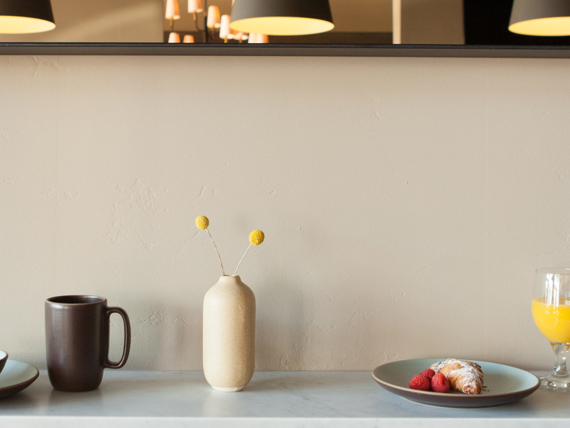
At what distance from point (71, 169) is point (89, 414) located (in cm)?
45

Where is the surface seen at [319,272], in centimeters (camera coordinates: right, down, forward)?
(6, 11, 122)

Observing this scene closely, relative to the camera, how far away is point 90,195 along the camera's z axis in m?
1.17

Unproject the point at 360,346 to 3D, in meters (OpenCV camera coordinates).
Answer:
(0.13, 0.24, 1.23)

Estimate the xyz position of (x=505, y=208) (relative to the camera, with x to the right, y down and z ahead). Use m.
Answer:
(0.40, -0.01, 1.25)

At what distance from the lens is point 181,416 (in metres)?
0.93

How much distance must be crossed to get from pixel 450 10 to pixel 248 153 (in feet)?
1.40

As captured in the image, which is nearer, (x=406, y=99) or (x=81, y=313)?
(x=81, y=313)

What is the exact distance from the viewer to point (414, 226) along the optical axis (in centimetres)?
123

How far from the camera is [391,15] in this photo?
1129 mm

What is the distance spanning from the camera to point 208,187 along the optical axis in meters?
1.19

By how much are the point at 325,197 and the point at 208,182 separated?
0.71 feet

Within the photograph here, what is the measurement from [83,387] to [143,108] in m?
0.50

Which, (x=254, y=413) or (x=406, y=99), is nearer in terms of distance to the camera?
(x=254, y=413)

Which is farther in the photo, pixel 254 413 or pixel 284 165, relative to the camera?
pixel 284 165

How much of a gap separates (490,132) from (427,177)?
14 cm

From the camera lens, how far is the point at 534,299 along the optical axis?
3.88 feet

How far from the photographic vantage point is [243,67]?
119 cm

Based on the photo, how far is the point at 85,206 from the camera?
1.17 m

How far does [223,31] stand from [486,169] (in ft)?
1.79

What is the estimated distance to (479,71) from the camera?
1.24m
